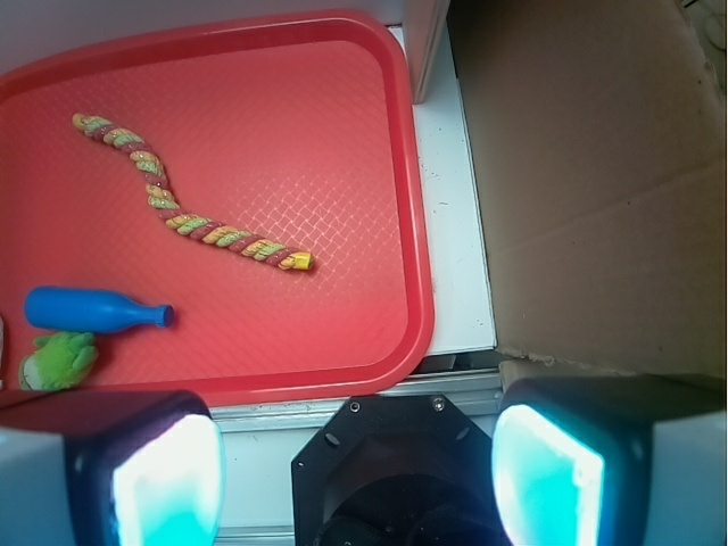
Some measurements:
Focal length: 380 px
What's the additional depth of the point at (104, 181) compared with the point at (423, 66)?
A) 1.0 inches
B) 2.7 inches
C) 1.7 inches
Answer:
C) 1.7 inches
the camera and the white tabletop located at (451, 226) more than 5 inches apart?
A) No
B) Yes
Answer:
B) Yes
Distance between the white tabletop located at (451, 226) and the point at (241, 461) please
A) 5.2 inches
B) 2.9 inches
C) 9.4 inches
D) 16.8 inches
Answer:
C) 9.4 inches
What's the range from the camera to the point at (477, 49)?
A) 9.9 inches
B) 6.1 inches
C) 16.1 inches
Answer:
A) 9.9 inches
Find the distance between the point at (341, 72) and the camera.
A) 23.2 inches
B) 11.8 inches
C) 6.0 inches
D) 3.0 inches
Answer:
B) 11.8 inches
